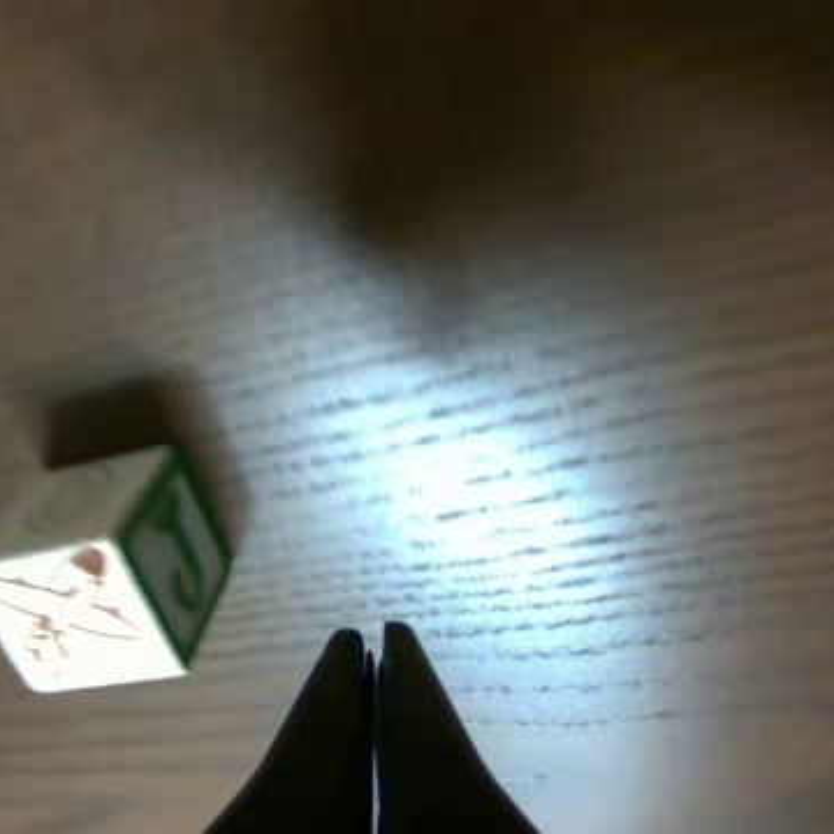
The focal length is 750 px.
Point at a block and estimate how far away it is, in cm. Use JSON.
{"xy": [96, 568], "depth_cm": 11.6}
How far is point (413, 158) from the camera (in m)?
0.11
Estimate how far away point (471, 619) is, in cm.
14.7
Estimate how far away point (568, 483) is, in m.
0.13
